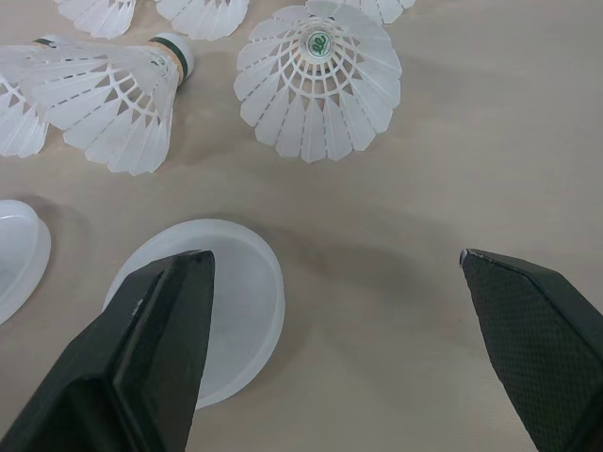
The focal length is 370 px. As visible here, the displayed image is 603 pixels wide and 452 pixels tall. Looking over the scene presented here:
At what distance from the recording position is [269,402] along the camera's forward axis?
10.1 cm

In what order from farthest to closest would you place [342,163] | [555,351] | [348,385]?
[342,163], [348,385], [555,351]

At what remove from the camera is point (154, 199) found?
5.92 inches

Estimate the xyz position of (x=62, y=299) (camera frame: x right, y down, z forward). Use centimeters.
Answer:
(-8.8, 2.7, 13.6)

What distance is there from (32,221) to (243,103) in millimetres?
103

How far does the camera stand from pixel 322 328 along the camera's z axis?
11.0 centimetres

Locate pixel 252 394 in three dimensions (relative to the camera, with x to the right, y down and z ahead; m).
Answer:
(-0.014, 0.047, 0.103)

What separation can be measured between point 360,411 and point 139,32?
0.23 m

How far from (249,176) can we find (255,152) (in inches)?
0.50

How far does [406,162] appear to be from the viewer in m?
0.14

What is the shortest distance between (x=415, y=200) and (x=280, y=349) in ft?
0.22

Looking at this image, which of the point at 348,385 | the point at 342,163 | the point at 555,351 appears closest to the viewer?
the point at 555,351

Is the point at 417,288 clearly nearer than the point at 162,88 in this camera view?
Yes

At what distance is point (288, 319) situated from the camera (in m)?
0.11

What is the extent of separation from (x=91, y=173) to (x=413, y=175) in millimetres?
138

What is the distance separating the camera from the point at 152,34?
20.9 cm

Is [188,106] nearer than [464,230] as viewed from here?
No

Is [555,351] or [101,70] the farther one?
[101,70]

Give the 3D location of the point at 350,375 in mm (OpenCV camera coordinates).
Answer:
(13, 41, 102)

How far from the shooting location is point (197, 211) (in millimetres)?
142

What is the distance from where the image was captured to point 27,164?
0.18 meters

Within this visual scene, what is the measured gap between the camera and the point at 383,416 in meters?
0.09

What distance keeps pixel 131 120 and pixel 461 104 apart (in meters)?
0.14
